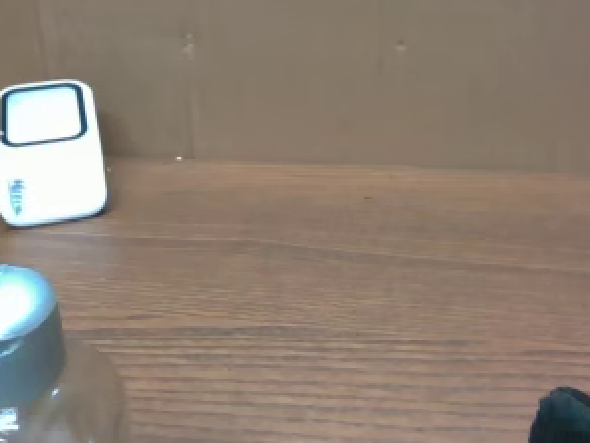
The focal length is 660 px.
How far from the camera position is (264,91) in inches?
24.01

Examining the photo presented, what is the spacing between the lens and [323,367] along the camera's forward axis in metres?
0.385

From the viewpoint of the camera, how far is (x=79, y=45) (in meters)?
0.608

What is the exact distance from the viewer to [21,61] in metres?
0.623

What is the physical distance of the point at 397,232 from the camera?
520 millimetres

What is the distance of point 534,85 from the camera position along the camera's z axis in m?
0.581

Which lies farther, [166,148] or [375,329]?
[166,148]

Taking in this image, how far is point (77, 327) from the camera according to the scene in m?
0.411

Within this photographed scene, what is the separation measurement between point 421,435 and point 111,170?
40.5 cm

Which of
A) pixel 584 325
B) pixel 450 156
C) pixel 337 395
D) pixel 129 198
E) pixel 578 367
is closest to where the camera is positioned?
pixel 337 395

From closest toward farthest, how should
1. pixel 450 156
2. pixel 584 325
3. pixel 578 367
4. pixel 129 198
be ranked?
pixel 578 367 → pixel 584 325 → pixel 129 198 → pixel 450 156

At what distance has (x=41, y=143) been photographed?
1.693 feet

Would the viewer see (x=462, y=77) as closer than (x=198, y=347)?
No

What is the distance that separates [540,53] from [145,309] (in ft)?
1.280

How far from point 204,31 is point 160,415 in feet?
1.211

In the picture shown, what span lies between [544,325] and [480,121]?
0.236m

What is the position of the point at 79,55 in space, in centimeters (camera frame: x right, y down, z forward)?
(-21.2, -16.3, 61.4)

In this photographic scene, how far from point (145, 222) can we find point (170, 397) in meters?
0.206

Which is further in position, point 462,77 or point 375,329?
point 462,77

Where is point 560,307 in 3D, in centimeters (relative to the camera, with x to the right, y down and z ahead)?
(16.6, 5.3, 43.8)

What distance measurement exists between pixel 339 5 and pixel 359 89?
0.258 feet

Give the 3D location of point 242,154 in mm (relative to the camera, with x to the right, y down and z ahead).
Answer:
(-53, -67, 644)

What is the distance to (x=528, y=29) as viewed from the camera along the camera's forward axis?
1.832ft
